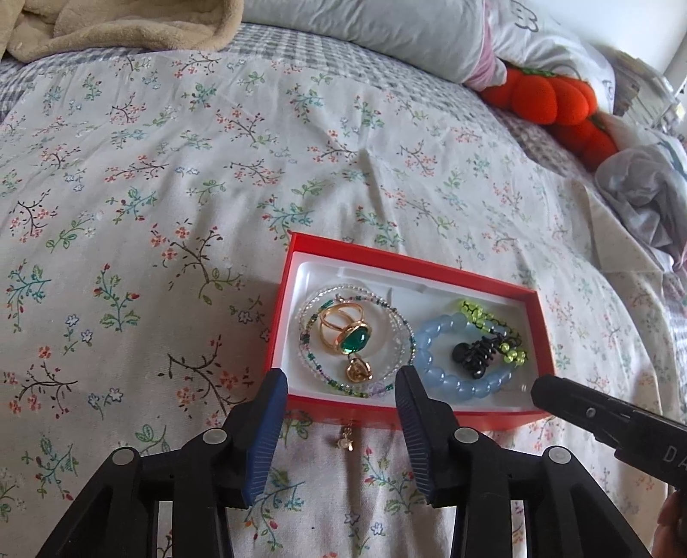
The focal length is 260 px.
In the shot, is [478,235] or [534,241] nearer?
[478,235]

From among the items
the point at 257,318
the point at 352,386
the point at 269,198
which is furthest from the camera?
the point at 269,198

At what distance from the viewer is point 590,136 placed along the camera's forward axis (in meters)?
0.564

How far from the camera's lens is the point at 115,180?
21.3 centimetres

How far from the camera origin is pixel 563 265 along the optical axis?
1.133 ft

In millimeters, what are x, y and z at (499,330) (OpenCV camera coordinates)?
(105, 28, 194)

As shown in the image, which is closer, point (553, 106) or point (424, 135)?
point (424, 135)

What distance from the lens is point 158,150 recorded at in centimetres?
25.4

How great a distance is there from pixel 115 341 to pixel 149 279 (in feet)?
0.163

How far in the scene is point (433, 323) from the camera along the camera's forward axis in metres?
0.183

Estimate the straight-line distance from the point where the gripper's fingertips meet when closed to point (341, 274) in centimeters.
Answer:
7.4

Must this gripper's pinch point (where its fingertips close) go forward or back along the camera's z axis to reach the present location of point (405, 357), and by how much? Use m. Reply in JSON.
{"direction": "forward", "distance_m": 0.040}

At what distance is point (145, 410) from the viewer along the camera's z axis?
142 millimetres

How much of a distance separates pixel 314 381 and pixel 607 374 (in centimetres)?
36.0

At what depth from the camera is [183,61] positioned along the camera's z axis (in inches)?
11.20

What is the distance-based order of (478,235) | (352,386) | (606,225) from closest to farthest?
(352,386) → (478,235) → (606,225)

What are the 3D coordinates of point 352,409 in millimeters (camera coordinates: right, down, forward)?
(4, 54, 134)

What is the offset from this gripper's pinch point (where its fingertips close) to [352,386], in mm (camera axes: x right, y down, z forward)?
(4, 16, 27)

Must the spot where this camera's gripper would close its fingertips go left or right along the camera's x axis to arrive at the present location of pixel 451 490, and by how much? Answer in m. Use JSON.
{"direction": "right", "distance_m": 0.025}

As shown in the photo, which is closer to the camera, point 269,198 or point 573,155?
point 269,198

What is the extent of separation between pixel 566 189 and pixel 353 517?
0.587 metres

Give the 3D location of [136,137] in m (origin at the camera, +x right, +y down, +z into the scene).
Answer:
(-0.229, -0.168, 0.260)

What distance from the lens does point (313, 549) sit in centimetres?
13.2

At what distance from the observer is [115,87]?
271 mm

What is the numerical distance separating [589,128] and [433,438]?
0.918 metres

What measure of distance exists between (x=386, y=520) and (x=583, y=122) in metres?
0.931

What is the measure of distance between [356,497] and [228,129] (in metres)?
0.377
